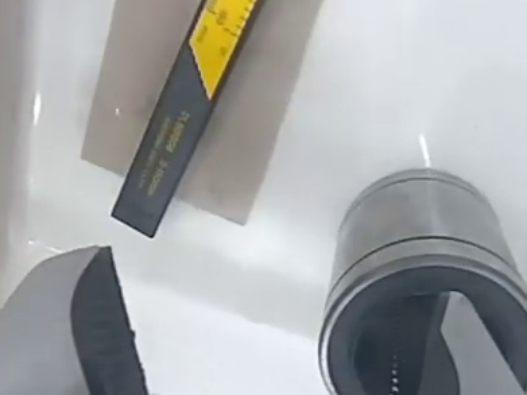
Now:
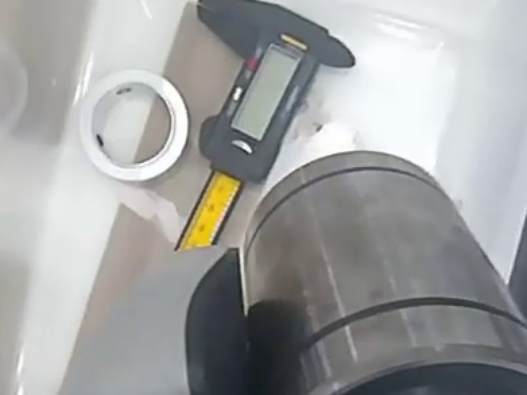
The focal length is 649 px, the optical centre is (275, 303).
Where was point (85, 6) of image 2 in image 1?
out of view
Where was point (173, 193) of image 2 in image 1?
out of view
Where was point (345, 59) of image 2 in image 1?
out of view
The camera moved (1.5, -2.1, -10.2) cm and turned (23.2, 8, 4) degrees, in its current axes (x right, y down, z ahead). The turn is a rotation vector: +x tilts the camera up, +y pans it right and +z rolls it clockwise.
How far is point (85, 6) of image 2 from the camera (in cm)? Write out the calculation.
Match in image 1: out of view, so can't triangulate
Depth by eye ≈ 29.0 cm
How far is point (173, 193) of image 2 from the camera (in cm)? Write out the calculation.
Match in image 1: out of view, so can't triangulate
Depth by eye ≈ 29.9 cm
